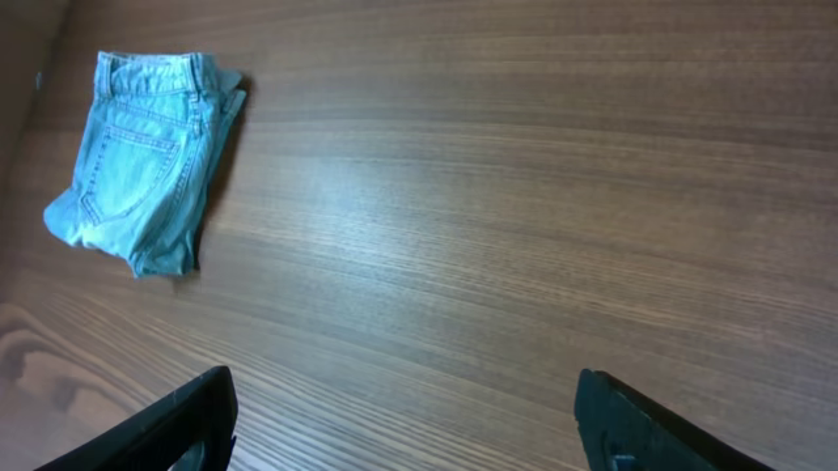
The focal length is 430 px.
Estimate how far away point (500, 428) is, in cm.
34.6
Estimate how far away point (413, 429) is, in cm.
37.1
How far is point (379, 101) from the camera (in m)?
0.453
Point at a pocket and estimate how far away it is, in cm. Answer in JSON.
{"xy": [135, 157], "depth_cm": 52.6}
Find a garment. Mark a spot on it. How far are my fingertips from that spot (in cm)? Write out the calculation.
Where the fingertips would meet: at (414, 390), depth ≈ 9.5 cm
Garment: at (126, 211), depth ≈ 50.0 cm
Forward = object depth − fingertip depth = 50.0 − 9.5 = 40.5 cm
Right of the fingertips ≈ -34.2 cm
Down from the fingertips ≈ -6.2 cm
Straight-line distance = √(forward² + right² + down²) = √(40.5² + (-34.2)² + (-6.2)²) = 53.4 cm
